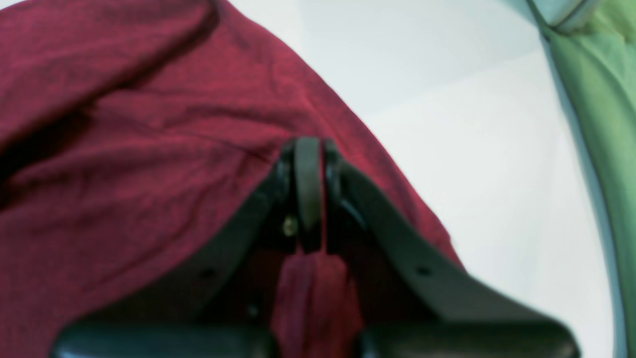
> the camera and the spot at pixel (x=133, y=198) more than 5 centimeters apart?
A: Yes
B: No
A
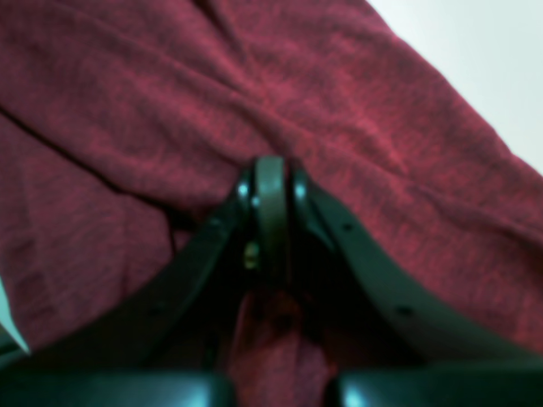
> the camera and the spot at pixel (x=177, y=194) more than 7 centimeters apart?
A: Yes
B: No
A
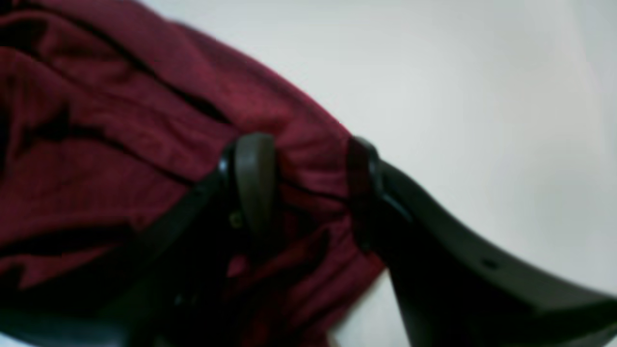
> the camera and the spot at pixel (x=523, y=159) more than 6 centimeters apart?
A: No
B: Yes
B
